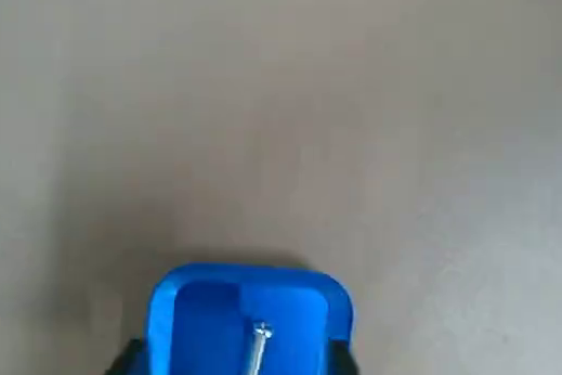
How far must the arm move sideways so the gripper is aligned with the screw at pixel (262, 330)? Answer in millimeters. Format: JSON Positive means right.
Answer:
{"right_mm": 8}
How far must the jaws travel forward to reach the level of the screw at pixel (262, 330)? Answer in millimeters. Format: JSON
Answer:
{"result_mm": 25}
